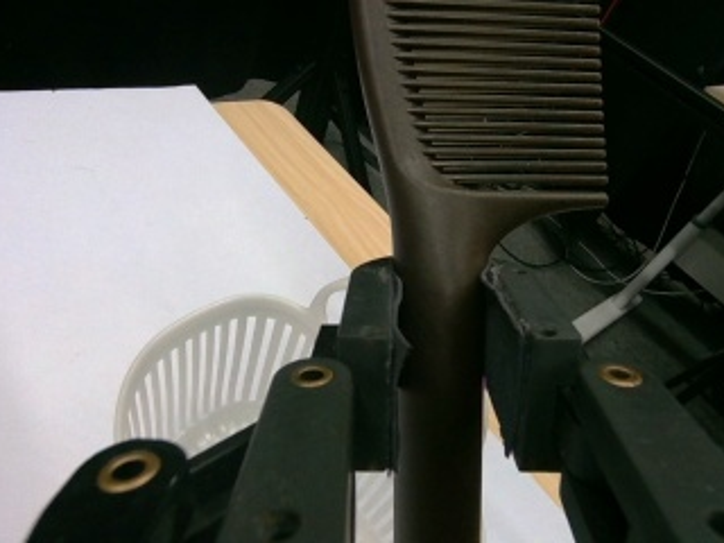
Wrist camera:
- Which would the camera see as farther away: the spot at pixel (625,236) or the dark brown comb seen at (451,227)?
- The spot at pixel (625,236).
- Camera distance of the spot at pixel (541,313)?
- 78 millimeters.
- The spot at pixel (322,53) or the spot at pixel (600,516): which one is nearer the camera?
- The spot at pixel (600,516).
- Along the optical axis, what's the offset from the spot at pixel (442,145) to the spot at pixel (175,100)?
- 375 millimeters.
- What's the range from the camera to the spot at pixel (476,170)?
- 93 millimeters.
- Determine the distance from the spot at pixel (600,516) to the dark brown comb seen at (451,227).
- 52 millimeters.
